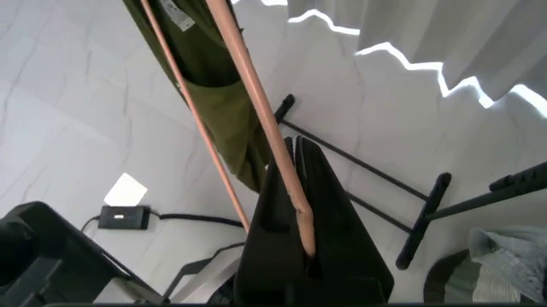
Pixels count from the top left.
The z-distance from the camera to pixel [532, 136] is 106.9 cm.
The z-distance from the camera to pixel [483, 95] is 114.8 cm.
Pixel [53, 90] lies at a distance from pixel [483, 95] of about 215.0 cm.
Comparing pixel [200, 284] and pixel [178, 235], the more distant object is pixel [178, 235].
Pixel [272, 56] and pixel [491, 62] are 91.8 cm apart.
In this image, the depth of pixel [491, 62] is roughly 102.9 cm.
